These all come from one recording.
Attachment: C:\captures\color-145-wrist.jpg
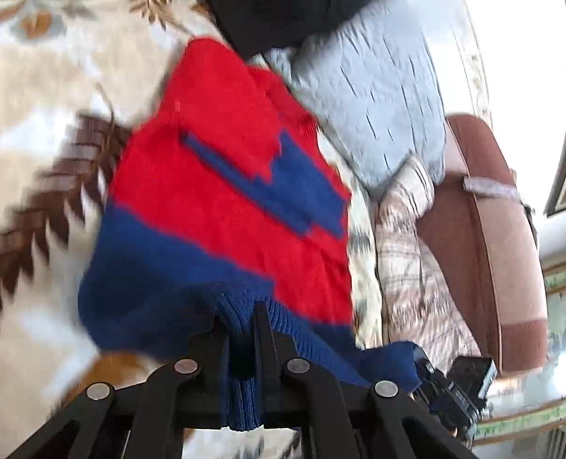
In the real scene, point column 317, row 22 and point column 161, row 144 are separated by 373 mm, point to point.
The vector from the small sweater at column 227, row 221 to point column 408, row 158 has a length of 646 mm.
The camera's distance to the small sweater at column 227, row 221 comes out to 270 mm.
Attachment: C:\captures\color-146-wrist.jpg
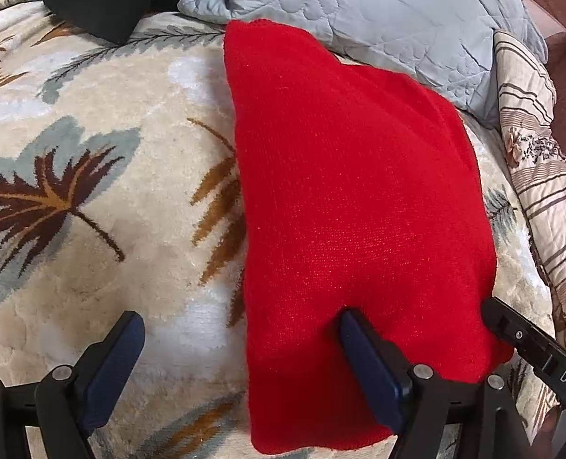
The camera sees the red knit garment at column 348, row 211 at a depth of 118 mm.
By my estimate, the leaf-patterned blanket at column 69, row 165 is 136 mm from the camera.
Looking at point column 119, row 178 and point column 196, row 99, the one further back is point column 196, row 99.
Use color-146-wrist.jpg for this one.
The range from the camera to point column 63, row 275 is 111 mm.
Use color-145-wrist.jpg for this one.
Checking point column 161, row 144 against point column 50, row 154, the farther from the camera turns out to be point column 161, row 144.
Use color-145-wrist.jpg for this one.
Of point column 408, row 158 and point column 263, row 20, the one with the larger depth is point column 408, row 158.
